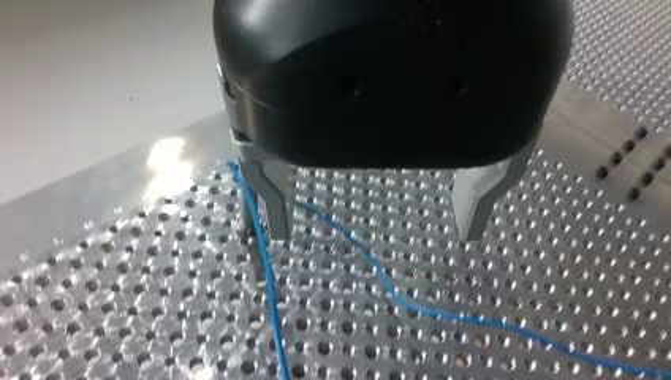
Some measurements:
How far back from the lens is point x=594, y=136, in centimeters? 46.0
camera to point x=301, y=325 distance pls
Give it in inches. 11.6
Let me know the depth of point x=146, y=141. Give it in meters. 0.374
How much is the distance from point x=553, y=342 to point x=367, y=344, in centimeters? 12.2
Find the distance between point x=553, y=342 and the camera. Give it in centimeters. 31.2
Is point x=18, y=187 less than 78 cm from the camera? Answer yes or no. Yes
